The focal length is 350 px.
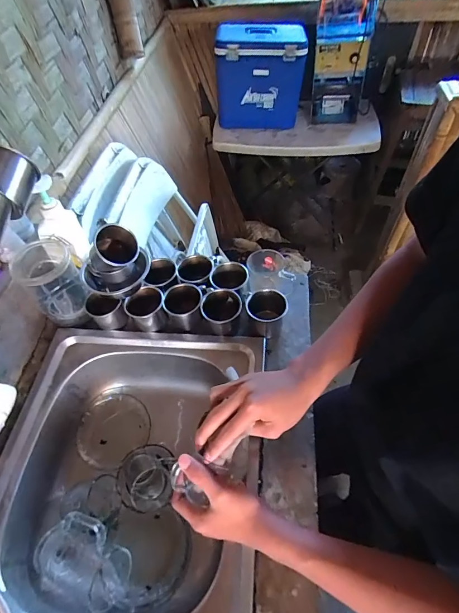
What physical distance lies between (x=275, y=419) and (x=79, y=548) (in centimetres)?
38.7

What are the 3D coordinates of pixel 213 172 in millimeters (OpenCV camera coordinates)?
(-80, -671, 1742)

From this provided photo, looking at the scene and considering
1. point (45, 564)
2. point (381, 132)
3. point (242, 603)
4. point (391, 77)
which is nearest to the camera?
point (242, 603)

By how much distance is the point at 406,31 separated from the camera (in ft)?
5.334

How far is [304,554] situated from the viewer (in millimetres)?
367

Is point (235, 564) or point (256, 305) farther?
point (256, 305)

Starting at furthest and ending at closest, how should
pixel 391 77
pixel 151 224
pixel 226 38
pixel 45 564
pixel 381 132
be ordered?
1. pixel 391 77
2. pixel 381 132
3. pixel 226 38
4. pixel 151 224
5. pixel 45 564

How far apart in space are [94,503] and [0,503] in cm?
14.4

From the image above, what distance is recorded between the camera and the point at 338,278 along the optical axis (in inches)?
72.92

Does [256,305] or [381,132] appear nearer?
[256,305]

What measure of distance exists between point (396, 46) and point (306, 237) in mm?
973

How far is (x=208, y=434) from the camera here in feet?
1.428

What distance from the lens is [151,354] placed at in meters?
0.656

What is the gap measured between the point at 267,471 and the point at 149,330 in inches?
12.66

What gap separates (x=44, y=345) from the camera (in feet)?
2.177

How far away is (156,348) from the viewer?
2.127ft

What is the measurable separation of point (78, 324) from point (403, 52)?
1.994m

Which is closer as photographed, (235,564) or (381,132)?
(235,564)

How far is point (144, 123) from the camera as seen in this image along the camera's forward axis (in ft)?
4.152

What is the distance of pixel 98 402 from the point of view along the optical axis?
2.233 ft

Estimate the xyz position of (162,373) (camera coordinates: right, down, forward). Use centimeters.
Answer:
(-13.1, 13.3, 68.4)

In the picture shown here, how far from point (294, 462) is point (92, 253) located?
0.476 m

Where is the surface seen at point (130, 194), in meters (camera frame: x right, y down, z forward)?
(-0.256, -0.290, 0.903)
